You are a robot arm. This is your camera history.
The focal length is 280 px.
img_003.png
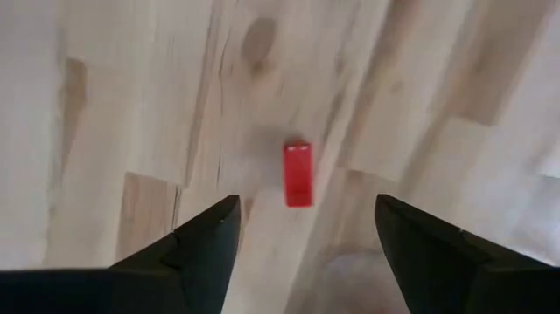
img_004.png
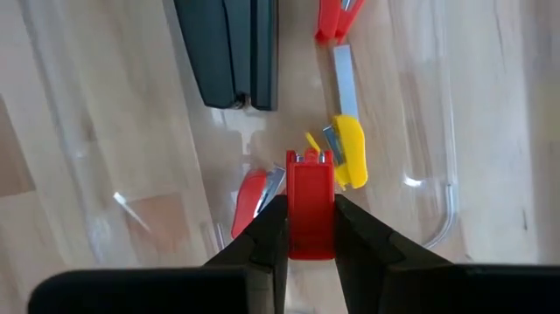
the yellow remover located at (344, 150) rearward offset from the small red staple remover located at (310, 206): 1.9 inches
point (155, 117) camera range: 6.3 inches
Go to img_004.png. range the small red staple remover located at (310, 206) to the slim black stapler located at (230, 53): 3.0 inches
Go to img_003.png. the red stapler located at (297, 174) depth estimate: 6.5 inches
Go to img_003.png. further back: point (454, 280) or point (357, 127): point (357, 127)
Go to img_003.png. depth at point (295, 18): 6.3 inches
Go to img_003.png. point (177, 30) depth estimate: 6.4 inches
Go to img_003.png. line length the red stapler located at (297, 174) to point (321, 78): 2.3 inches
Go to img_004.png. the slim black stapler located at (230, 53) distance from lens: 4.9 inches
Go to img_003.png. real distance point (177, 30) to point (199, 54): 0.7 inches
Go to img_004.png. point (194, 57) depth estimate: 4.9 inches
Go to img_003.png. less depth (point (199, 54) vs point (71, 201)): point (199, 54)
